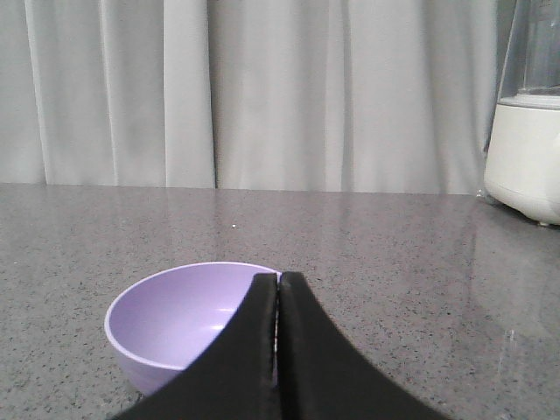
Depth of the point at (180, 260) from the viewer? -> 503 mm
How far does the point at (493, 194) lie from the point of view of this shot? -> 700 mm
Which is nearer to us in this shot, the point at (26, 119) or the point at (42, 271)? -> The point at (42, 271)
